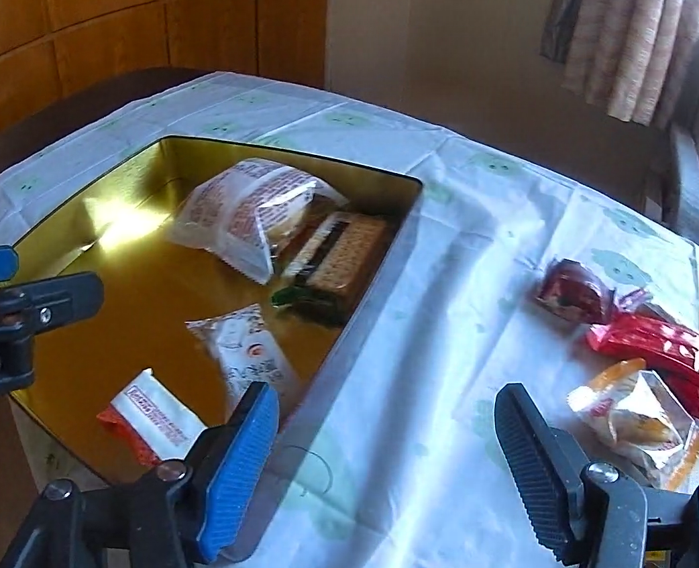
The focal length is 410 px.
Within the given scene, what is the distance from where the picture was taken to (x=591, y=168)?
1176 millimetres

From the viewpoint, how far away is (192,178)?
0.40 meters

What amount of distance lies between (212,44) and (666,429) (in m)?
1.57

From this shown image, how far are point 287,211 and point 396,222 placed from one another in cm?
9.0

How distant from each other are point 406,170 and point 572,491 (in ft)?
1.30

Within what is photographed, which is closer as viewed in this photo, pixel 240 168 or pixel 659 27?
pixel 240 168

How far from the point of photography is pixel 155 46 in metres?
1.07

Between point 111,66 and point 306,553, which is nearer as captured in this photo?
point 306,553

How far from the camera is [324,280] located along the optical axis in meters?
0.27

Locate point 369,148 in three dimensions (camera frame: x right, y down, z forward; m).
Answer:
(0.022, -0.156, 0.460)

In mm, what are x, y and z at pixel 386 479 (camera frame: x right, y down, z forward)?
(17, 99, 191)

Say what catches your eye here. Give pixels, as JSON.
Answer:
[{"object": "gold tin", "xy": [381, 275]}]

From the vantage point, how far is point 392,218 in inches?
12.90

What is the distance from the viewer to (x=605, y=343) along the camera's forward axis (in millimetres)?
246

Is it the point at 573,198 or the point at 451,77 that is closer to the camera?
the point at 573,198

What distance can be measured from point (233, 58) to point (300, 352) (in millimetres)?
1463

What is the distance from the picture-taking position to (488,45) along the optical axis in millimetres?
1196

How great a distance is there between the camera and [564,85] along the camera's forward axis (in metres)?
0.93
